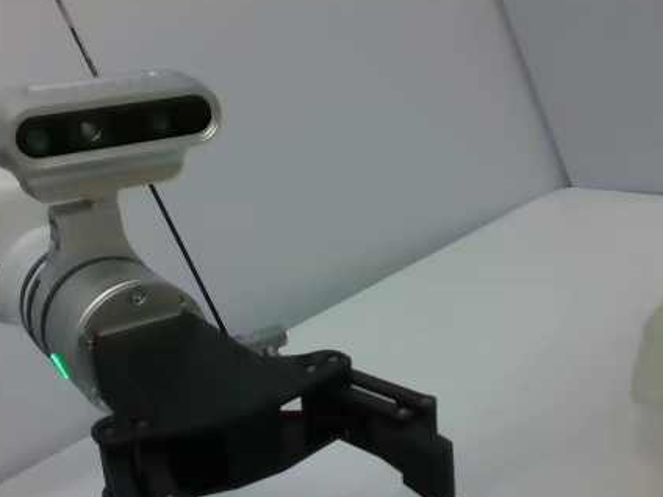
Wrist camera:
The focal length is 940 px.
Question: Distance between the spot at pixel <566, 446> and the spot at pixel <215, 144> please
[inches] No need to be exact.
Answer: 18 inches

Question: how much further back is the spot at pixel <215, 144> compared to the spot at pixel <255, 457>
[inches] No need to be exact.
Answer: 21 inches

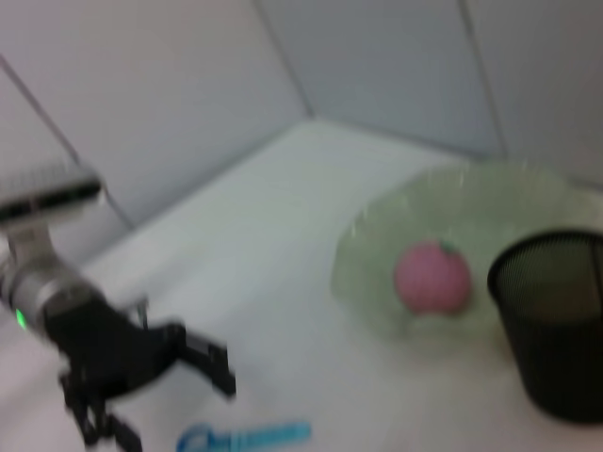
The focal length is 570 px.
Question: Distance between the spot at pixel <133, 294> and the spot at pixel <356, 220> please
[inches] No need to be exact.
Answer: 13 inches

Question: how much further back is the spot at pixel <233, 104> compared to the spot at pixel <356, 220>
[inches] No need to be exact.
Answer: 14 inches

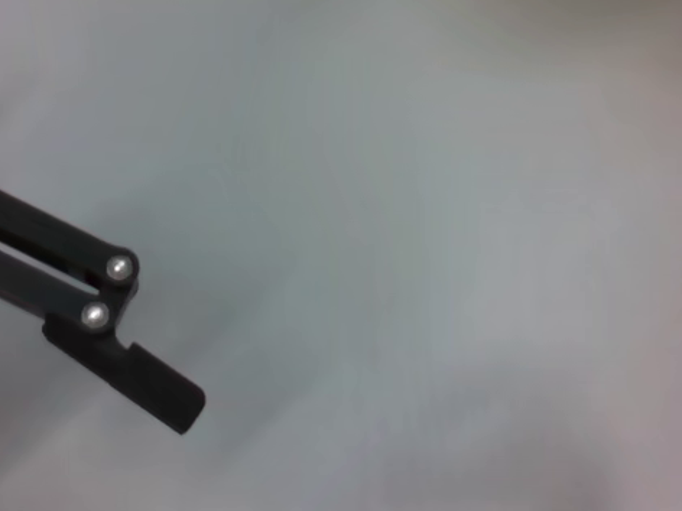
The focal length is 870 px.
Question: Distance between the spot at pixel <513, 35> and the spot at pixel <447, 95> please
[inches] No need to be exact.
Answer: 1 inch

